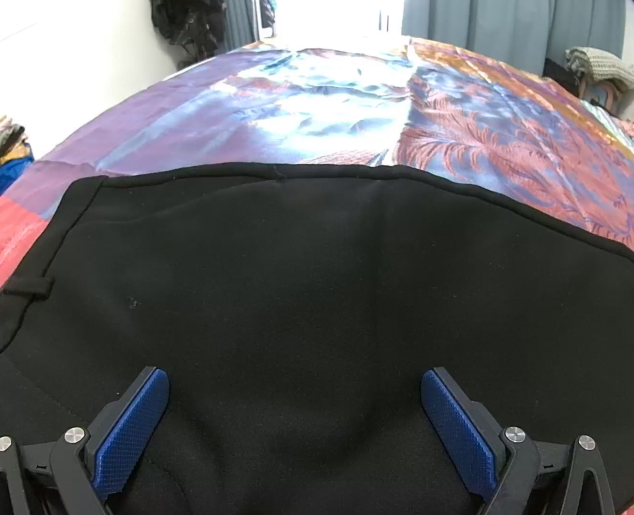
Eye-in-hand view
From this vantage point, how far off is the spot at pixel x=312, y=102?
0.287 m
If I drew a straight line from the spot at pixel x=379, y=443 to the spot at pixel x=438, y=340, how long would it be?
0.047 m
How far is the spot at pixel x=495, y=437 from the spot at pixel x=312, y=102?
0.316 m
